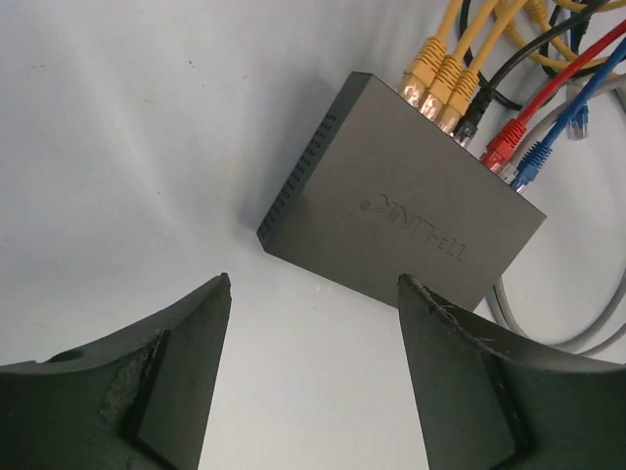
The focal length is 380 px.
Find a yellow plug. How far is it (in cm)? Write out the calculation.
Location: (421, 73)
Endpoints: (411, 63), (434, 77)
Size in the image = sqrt((434 - 411)**2 + (77 - 63)**2) = 27 px
Real size ~ 1.4 cm
Distance = focal length * real size / size in the image = 380 * 1.4 / 27 = 19.7 cm
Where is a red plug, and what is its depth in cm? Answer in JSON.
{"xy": [501, 147], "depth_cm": 24.4}
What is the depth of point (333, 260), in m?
0.21
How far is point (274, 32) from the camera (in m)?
0.21
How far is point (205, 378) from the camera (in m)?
0.12
